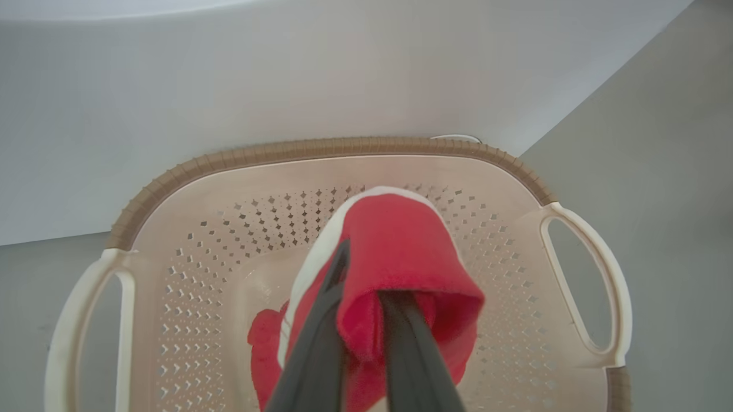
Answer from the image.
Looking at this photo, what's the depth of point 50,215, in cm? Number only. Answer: 22.8
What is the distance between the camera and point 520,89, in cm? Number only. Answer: 22.0
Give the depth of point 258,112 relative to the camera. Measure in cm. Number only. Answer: 18.0
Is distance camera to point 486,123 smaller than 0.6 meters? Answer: yep
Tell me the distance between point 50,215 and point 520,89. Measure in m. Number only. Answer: 0.396
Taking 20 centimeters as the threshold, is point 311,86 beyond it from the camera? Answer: nope
